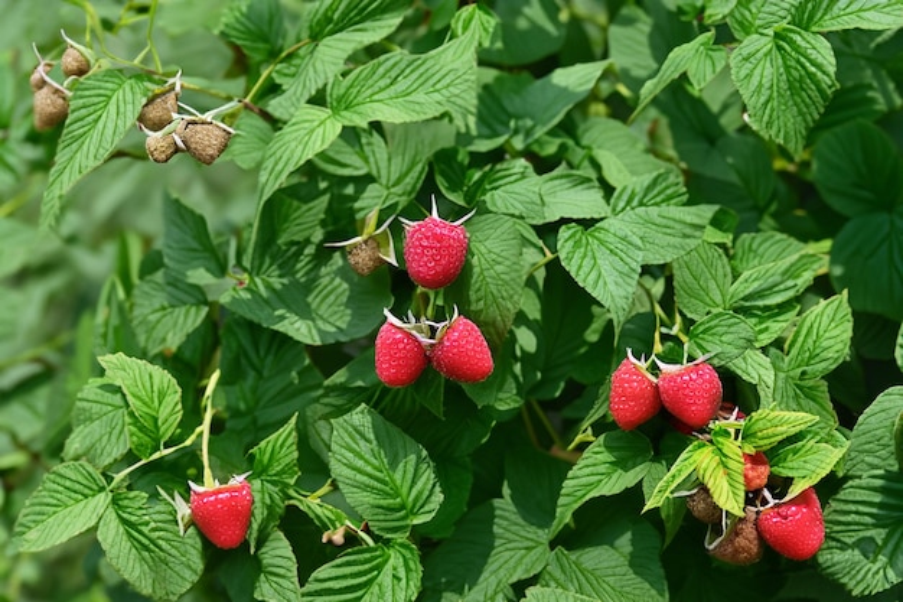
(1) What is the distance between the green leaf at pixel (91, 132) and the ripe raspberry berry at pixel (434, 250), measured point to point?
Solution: about 0.123 m
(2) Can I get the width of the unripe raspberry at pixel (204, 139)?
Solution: about 0.017 m
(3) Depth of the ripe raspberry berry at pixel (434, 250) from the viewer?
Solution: about 0.519 m
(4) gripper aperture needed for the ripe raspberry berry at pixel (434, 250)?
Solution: about 0.020 m
